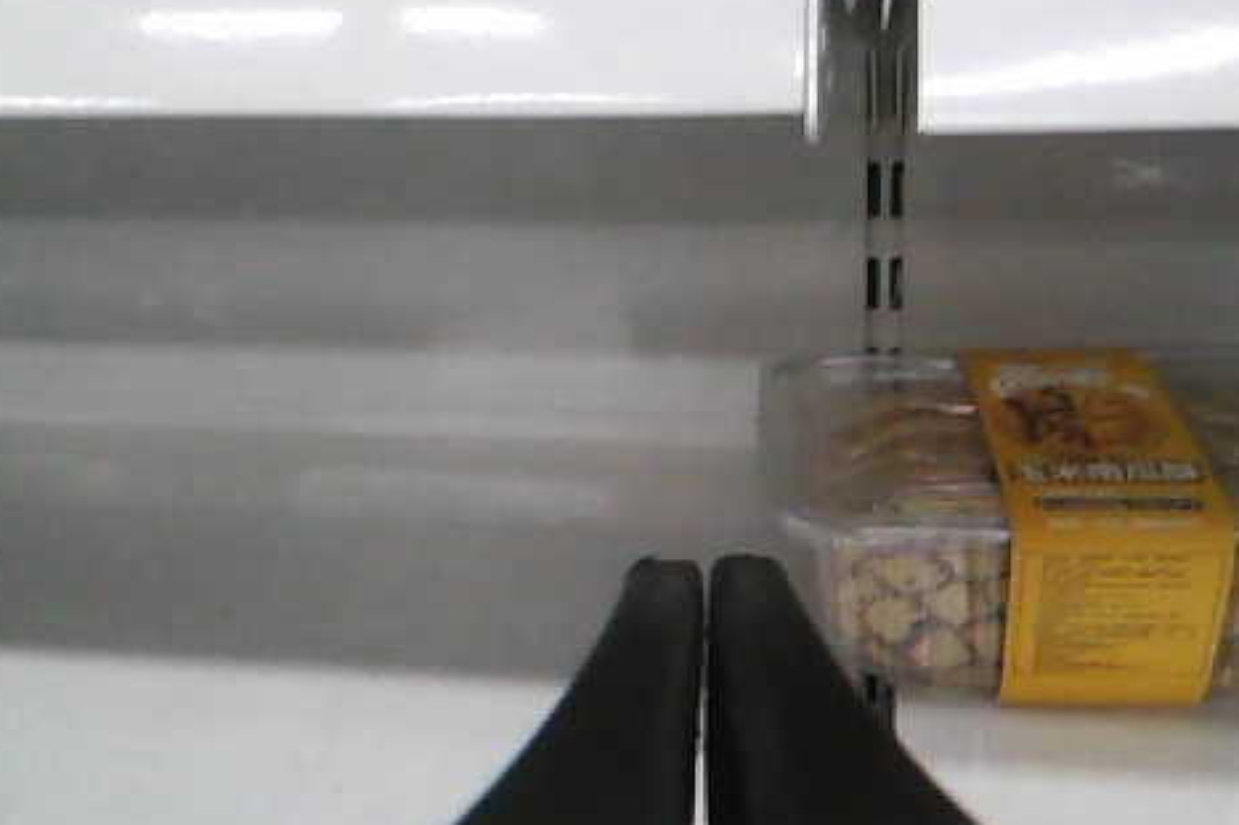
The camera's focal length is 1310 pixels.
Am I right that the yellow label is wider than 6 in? no
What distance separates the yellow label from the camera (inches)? approx. 17.2 in
